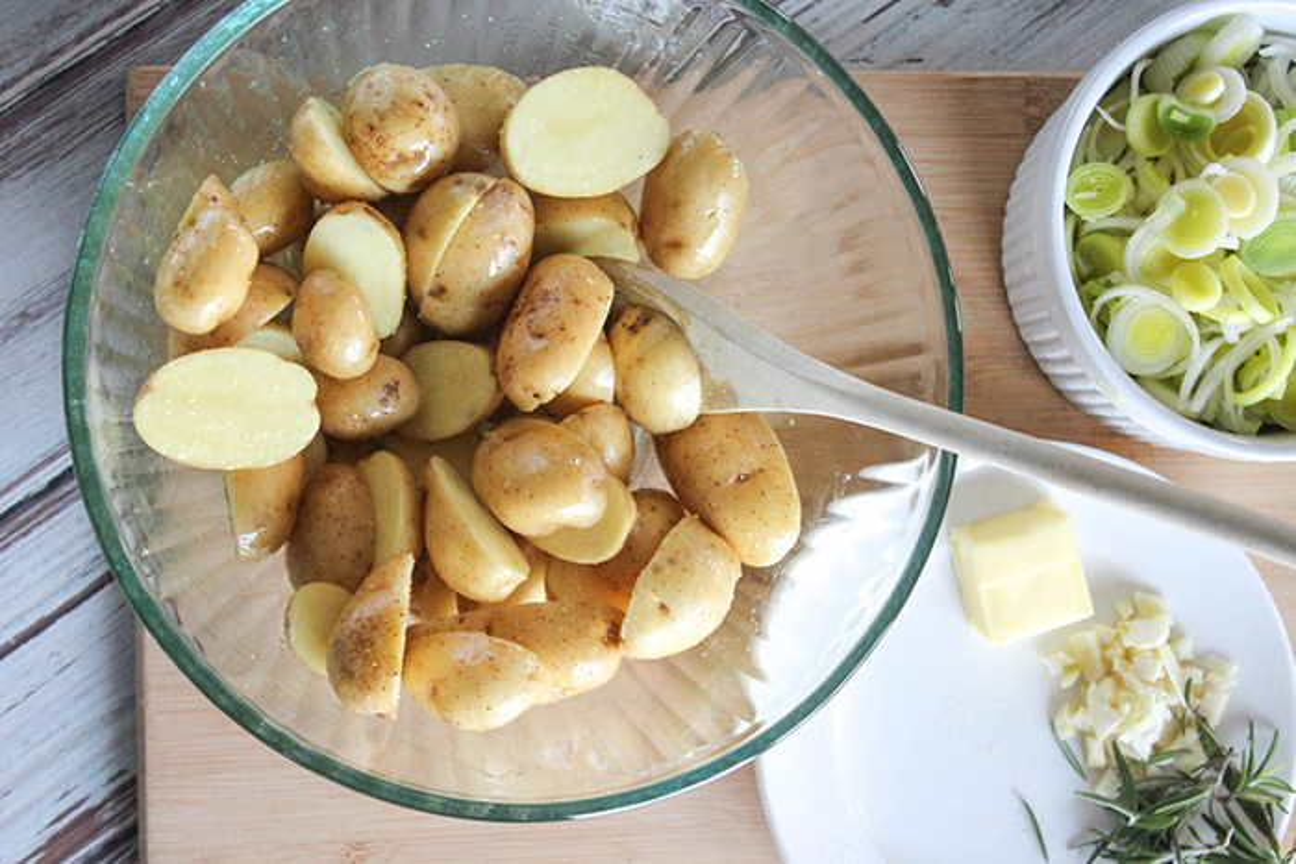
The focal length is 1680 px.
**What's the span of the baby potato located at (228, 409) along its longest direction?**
~0.05 metres

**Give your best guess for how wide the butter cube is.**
~0.04 metres

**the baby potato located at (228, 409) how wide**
~0.03 metres

